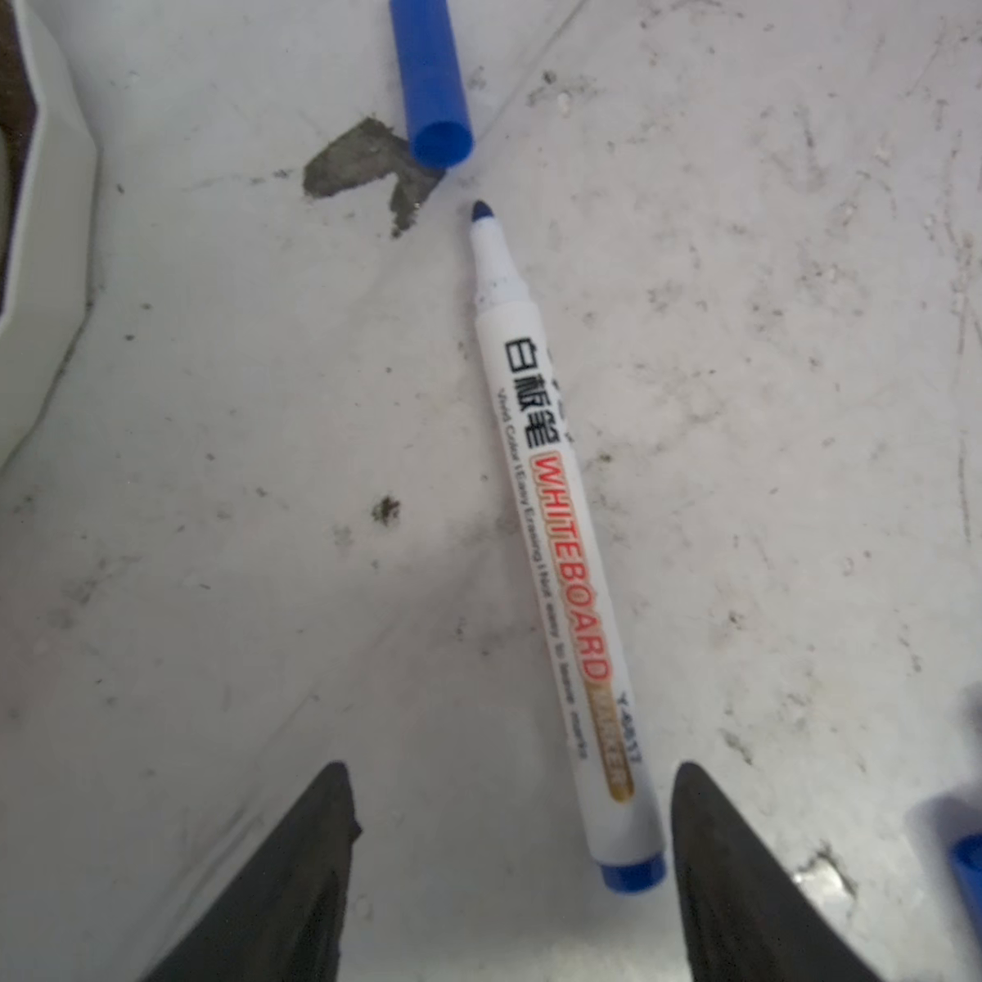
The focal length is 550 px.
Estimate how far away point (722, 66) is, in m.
0.126
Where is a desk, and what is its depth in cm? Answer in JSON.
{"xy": [894, 384], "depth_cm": 11.6}
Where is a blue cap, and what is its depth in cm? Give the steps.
Pixel: (432, 84)
Endpoints: (401, 87), (462, 79)
Span in the image = √((462 − 401)² + (87 − 79)²) = 62 px
Real span ≈ 1.3 cm
Depth = focal length × real span ÷ span in the image = 550 × 1.3 ÷ 62 = 11.5 cm
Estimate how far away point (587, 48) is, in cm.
12.8
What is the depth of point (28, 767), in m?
0.114
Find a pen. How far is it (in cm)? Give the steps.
Pixel: (550, 527)
Endpoints: (527, 553), (595, 537)
Span in the image = √((595 − 527)² + (553 − 537)²) = 70 px
Real span ≈ 1.3 cm
Depth = focal length × real span ÷ span in the image = 550 × 1.3 ÷ 70 = 10.2 cm
